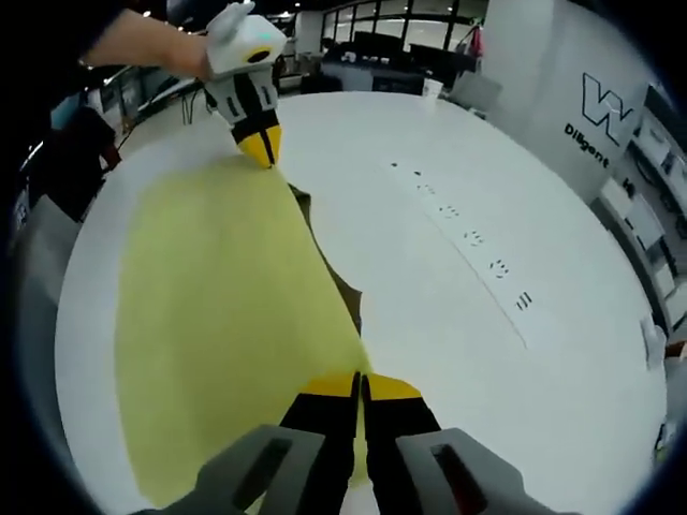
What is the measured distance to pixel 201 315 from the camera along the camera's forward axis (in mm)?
133

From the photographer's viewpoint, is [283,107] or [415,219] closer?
[415,219]

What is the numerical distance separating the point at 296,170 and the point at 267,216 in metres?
0.091

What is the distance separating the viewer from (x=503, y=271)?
19.3 centimetres

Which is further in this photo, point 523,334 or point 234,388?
point 523,334

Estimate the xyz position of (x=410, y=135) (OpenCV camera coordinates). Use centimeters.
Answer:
(10.0, -24.2, 35.5)

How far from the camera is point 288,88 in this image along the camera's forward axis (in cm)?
283.6

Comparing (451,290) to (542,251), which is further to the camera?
(542,251)

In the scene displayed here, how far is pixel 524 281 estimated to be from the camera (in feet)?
0.624

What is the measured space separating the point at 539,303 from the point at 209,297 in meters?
0.299

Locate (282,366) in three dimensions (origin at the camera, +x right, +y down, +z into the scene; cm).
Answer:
(-4.3, 5.8, 12.2)

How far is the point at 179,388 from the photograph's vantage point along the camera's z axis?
3.96 inches

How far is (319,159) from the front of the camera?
0.271 m

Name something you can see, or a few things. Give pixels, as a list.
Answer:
- logo [603, 113]

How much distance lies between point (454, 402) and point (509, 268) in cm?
14.8

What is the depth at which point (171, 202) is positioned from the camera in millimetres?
202

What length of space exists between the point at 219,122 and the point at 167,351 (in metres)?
0.502

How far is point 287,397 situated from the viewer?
112 millimetres
